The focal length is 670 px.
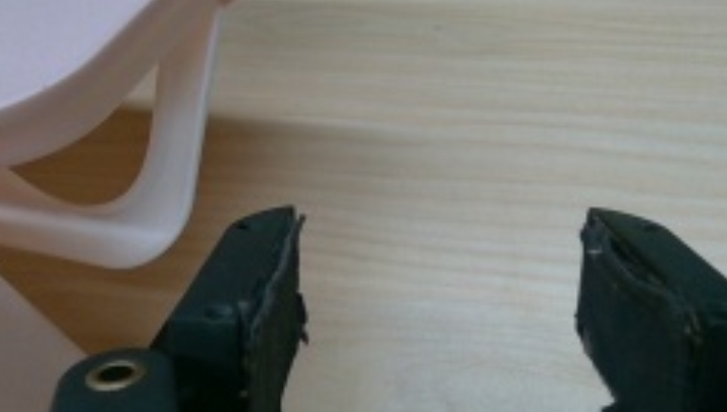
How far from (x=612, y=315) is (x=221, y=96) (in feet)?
0.818

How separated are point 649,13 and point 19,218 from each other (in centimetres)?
26.3

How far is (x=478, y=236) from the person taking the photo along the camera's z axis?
236 millimetres

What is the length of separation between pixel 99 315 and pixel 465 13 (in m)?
0.207

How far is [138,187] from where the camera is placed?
7.67 inches

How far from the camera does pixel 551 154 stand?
0.827ft

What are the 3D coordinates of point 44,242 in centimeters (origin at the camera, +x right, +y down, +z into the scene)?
(-9.5, 1.1, 20.1)

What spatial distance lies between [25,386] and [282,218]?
61mm

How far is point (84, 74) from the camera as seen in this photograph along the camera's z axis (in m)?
0.139

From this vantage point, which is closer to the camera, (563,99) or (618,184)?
(618,184)

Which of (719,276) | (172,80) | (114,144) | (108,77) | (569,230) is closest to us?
(719,276)

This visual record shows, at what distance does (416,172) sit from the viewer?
0.258 metres

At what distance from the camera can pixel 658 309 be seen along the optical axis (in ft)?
0.248

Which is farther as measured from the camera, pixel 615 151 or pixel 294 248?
pixel 615 151

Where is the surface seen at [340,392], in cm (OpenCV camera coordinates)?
(-0.7, 5.9, 20.8)

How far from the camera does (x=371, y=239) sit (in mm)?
243

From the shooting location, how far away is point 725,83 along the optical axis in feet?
0.851

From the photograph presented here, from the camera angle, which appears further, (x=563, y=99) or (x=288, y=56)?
(x=288, y=56)

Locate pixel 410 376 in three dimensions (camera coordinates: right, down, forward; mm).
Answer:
(15, 54, 207)

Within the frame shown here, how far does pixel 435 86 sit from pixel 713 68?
0.113m

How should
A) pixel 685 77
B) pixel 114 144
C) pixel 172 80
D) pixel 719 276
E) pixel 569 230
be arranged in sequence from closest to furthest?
pixel 719 276
pixel 172 80
pixel 569 230
pixel 685 77
pixel 114 144

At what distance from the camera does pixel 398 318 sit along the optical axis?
0.221m

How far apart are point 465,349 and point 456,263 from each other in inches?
1.28
